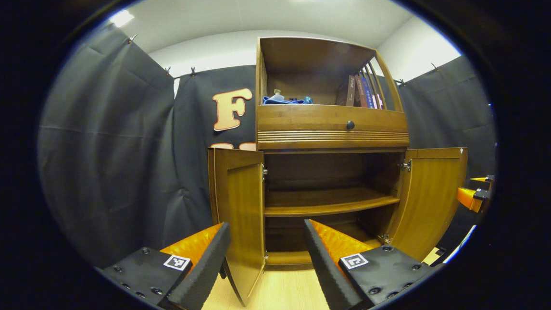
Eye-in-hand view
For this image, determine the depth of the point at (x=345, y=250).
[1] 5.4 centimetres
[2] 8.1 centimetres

[2] 8.1 centimetres

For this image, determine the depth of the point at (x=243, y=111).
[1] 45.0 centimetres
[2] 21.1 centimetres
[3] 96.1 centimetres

[3] 96.1 centimetres

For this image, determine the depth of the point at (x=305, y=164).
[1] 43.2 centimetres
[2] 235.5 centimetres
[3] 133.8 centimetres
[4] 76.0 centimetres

[4] 76.0 centimetres

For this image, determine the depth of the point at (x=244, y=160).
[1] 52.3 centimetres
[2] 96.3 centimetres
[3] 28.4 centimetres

[3] 28.4 centimetres

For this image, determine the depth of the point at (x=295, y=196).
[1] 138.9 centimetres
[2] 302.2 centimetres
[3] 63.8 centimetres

[3] 63.8 centimetres

